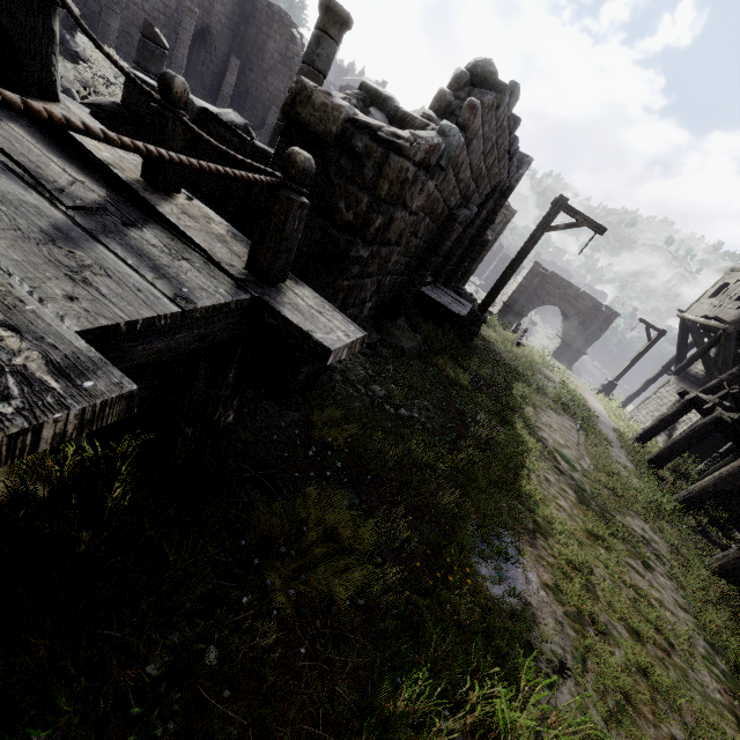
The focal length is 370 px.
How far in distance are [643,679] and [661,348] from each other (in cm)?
7005

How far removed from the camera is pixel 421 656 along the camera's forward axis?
9.39 feet

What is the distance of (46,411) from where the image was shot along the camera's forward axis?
42.2 inches

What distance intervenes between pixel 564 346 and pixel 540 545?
2903 cm

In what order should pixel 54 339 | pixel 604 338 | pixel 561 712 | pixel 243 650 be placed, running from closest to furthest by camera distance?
pixel 54 339 < pixel 243 650 < pixel 561 712 < pixel 604 338

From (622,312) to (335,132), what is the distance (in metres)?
73.2

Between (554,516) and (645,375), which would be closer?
(554,516)

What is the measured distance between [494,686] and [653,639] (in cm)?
300

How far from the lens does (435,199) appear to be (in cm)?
661

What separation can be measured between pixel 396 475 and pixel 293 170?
11.3ft

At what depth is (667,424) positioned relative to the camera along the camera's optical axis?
13.2 m

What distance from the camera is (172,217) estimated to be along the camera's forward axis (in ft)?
7.99

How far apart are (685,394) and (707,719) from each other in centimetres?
1215

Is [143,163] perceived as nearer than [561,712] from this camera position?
Yes

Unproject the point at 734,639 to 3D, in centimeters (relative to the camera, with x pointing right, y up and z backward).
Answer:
(532, -394, -539)

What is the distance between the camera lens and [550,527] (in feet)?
16.6

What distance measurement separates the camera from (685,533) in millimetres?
7750

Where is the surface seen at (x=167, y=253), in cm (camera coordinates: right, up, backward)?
(-118, 68, -216)

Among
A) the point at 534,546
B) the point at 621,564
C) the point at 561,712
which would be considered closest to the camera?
the point at 561,712

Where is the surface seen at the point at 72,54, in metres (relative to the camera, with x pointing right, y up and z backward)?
(-7.46, 7.89, -9.27)

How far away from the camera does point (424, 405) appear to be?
6.76 m

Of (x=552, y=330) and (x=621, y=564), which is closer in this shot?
(x=621, y=564)

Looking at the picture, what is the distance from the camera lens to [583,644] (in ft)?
12.1
